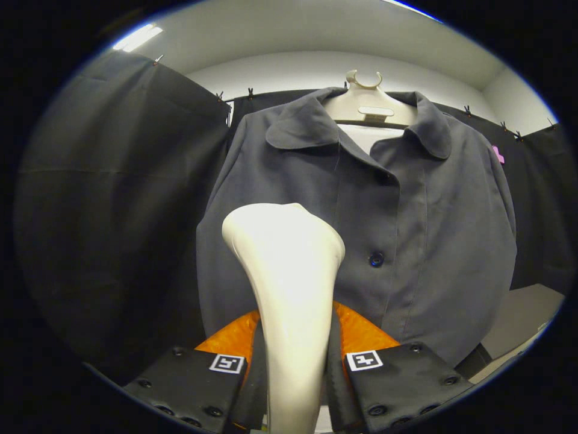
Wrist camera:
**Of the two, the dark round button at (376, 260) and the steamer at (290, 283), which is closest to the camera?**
the steamer

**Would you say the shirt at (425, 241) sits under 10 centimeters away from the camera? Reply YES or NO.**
NO

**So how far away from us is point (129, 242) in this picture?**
roughly 49.0 centimeters

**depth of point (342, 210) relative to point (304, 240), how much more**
roughly 8.1 centimeters

